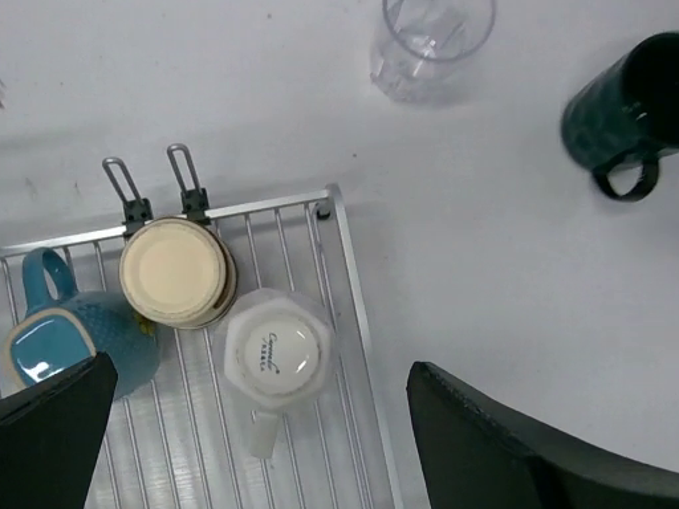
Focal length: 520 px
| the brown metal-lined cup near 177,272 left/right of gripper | Left |
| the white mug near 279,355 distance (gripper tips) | 14.0 cm |
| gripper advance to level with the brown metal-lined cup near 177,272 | 13.5 cm |
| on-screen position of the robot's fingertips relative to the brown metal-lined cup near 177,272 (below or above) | Below |
